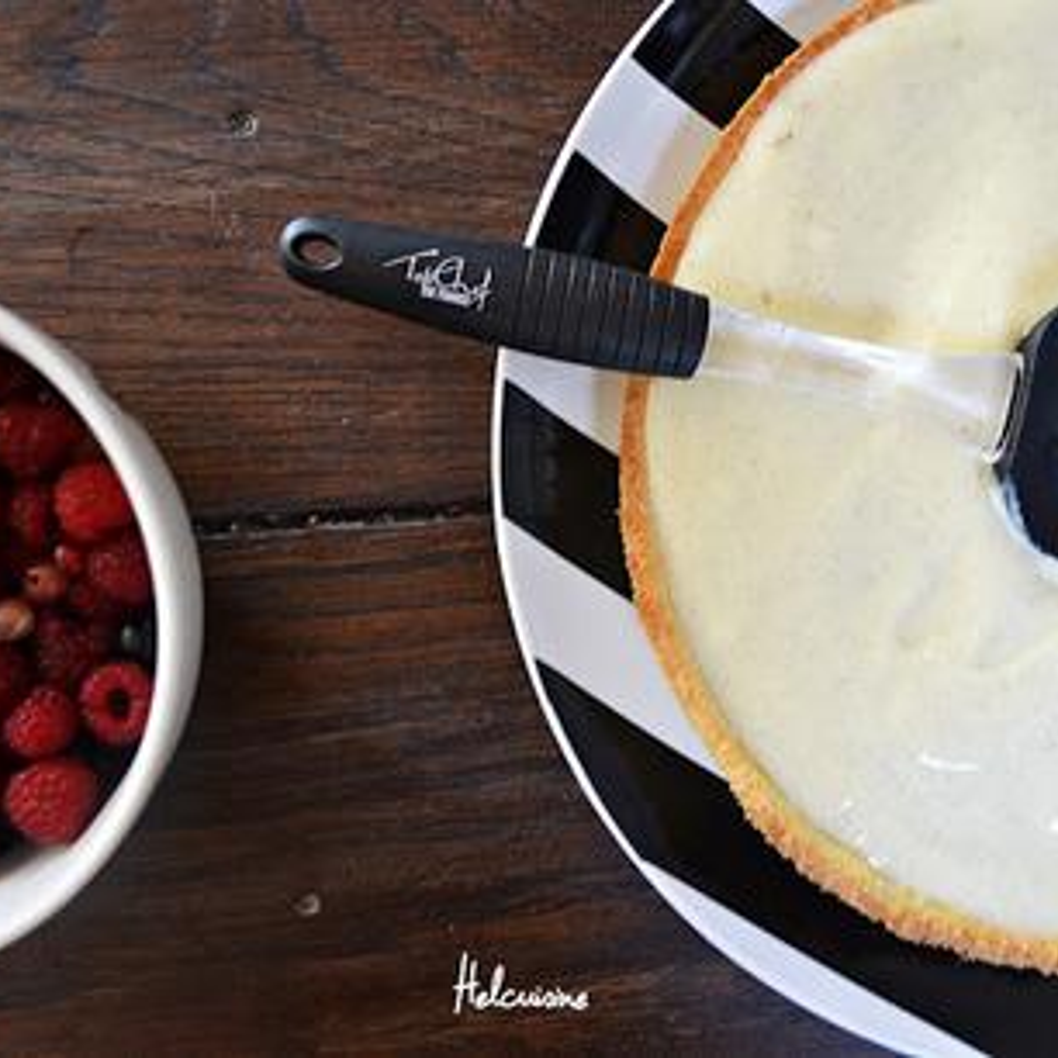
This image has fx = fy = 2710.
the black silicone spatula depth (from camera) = 25 inches.
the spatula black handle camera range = 24 inches.
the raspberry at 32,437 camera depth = 26 inches.
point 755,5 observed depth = 26 inches.
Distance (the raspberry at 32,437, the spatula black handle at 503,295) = 5 inches.
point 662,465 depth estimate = 26 inches.
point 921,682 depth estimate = 26 inches.
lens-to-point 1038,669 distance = 26 inches.
